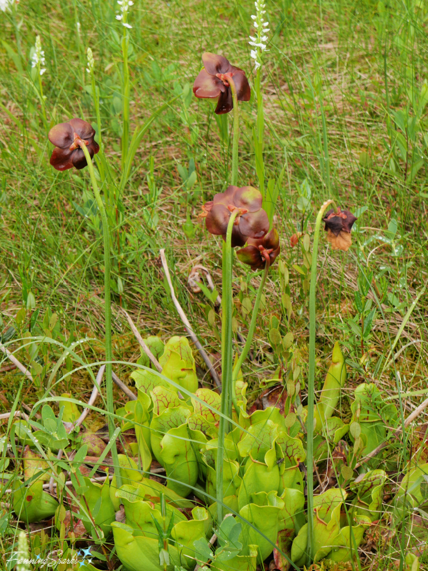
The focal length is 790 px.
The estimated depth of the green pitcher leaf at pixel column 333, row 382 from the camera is 840 millimetres.
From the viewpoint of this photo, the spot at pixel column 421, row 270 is 988 millimetres away.
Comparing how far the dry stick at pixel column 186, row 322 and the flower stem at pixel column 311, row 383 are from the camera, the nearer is the flower stem.
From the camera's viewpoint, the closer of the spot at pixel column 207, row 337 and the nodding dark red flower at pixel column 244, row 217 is the nodding dark red flower at pixel column 244, row 217.
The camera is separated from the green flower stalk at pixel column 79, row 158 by 723 millimetres.
